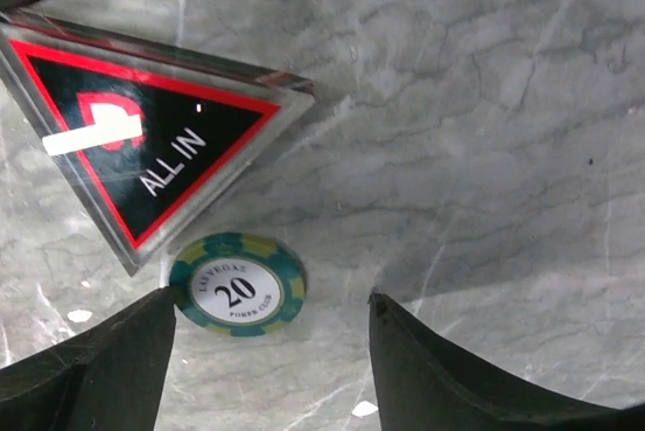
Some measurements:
Operator: Would you mind estimating how wide the token at (236, 276) is?
Robot: 4.0 cm.
